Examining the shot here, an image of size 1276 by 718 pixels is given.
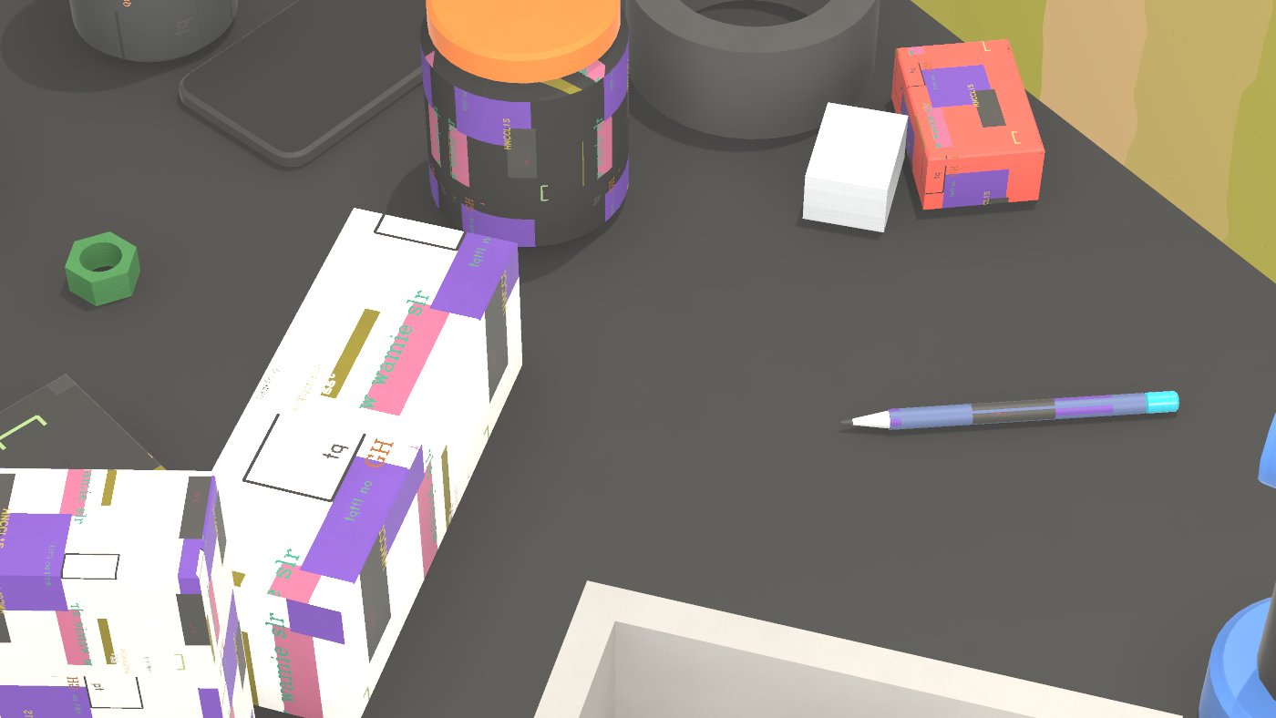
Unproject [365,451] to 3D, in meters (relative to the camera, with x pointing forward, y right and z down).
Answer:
(1.015, -0.096, 0.032)

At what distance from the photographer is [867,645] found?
948mm

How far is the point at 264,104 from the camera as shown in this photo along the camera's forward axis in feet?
4.041

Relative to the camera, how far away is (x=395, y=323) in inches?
41.66

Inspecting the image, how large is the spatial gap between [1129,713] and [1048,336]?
0.827 feet

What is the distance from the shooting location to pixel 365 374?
104.1 centimetres

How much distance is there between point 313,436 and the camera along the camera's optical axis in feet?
3.346

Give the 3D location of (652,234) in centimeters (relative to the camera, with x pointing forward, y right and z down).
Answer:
(118.9, 0.6, -5.1)

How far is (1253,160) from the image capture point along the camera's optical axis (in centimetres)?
147.0

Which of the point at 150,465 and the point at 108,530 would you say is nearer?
the point at 108,530

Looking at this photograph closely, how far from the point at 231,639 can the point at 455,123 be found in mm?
323

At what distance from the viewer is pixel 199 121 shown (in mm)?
1236

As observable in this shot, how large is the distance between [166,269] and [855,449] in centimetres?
29.2

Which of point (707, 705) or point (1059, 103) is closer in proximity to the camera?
point (707, 705)

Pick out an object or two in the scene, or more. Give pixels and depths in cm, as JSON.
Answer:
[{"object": "pen", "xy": [1021, 411], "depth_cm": 111.2}, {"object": "block", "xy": [855, 167], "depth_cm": 118.2}]

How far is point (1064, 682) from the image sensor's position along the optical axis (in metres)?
1.031

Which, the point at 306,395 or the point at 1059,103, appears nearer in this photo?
the point at 306,395

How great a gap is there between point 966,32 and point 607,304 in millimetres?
531
